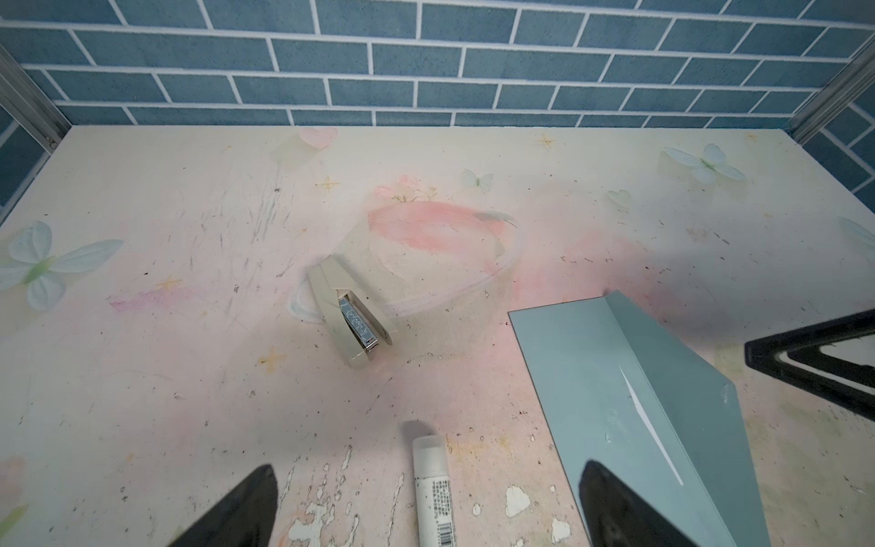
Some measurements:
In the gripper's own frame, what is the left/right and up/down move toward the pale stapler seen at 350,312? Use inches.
left by 2.6 in; down by 1.8 in
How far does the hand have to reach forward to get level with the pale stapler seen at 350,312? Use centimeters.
18.1 cm
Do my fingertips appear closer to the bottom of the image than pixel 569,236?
yes
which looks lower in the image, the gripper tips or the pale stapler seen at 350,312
the gripper tips
